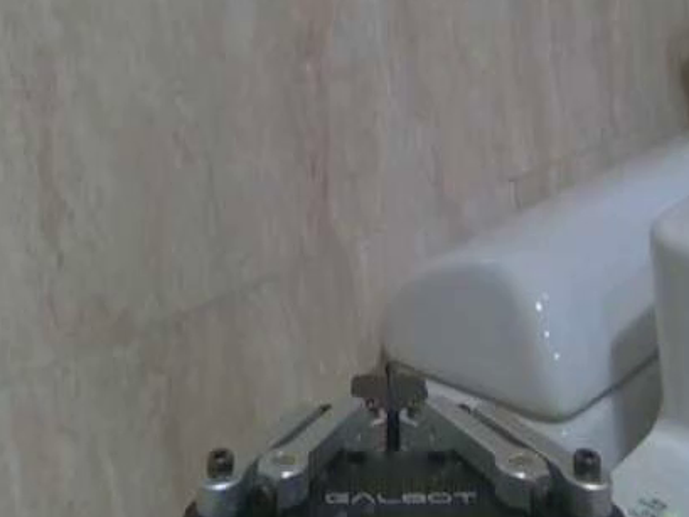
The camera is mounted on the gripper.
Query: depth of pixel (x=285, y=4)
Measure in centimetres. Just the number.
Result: 38.5
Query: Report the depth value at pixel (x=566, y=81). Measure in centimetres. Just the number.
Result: 56.1
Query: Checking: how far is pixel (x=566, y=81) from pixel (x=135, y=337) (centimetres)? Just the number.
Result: 46.0
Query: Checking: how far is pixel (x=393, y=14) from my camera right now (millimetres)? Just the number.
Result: 436
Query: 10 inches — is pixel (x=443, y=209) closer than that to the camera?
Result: No
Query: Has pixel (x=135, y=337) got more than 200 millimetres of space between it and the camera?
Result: Yes
